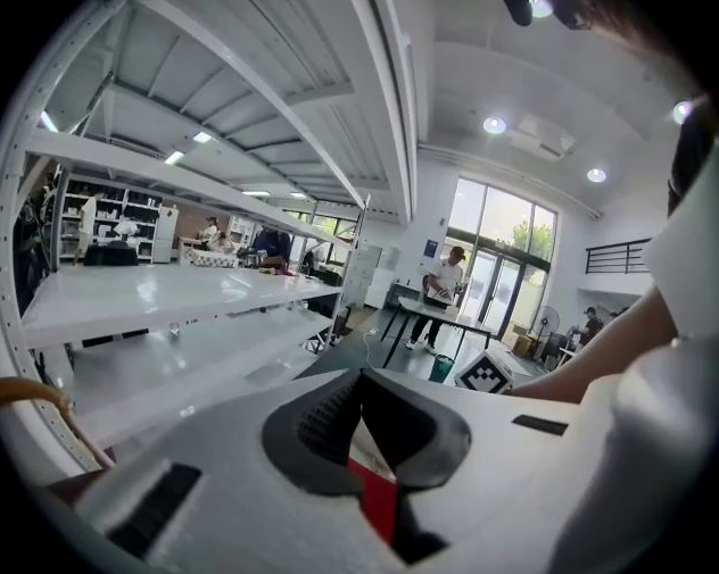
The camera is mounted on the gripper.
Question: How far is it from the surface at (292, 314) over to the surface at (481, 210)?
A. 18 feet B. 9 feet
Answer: A

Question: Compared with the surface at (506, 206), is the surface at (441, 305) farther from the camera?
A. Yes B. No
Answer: B

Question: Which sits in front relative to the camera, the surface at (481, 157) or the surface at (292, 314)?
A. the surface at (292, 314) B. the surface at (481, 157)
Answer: A

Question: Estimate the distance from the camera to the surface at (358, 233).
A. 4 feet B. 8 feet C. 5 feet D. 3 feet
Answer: C

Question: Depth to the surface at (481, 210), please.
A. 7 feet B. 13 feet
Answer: B

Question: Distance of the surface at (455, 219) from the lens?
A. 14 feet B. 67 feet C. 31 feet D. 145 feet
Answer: A

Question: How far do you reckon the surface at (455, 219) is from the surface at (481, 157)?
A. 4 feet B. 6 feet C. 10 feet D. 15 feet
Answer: B

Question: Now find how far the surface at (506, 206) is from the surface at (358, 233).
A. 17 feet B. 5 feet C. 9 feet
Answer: A

